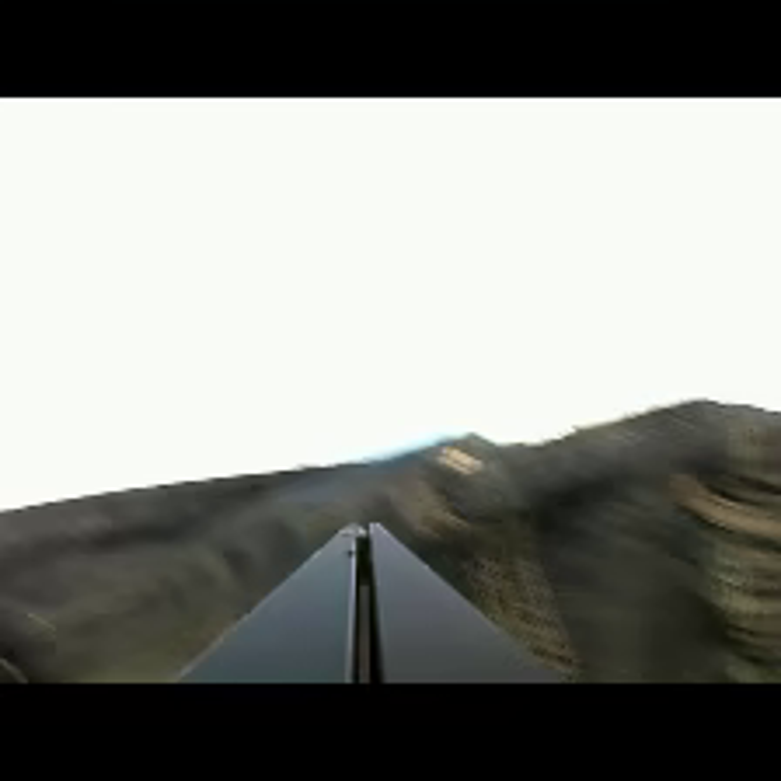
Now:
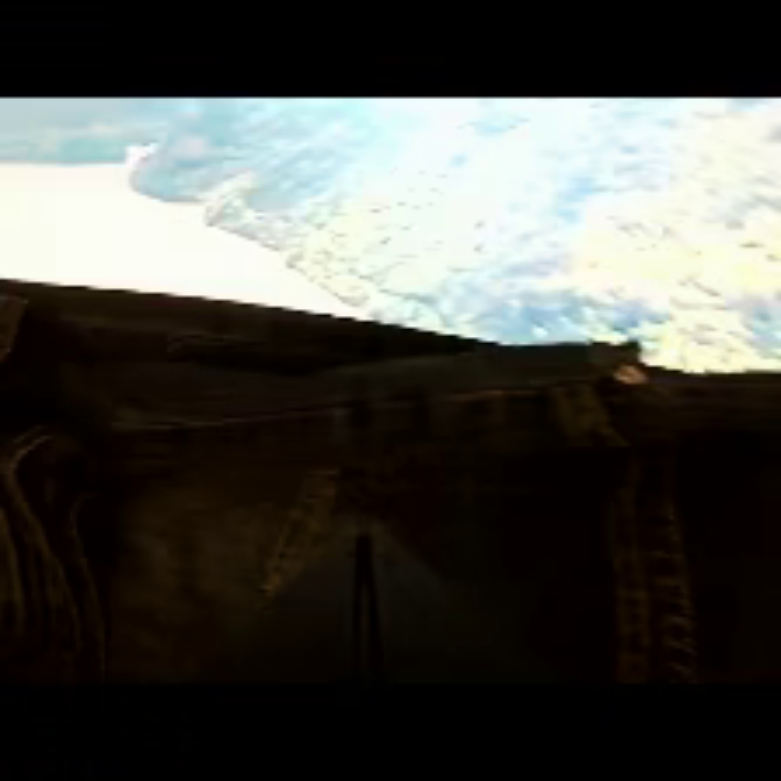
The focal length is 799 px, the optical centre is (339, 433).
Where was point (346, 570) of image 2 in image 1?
on the gripper
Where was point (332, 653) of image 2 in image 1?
on the gripper
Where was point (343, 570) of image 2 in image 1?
on the gripper
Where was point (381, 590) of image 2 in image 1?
on the gripper
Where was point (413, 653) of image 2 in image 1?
on the gripper
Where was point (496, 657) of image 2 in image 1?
on the gripper
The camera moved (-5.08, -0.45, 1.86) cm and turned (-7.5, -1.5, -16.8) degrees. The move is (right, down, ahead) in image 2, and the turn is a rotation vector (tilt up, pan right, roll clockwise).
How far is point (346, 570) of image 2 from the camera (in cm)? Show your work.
In image 1: it moves with the camera, so can't triangulate
Estimated depth ~ 14.0 cm
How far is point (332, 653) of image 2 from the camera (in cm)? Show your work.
In image 1: it moves with the camera, so can't triangulate
Estimated depth ~ 9.9 cm
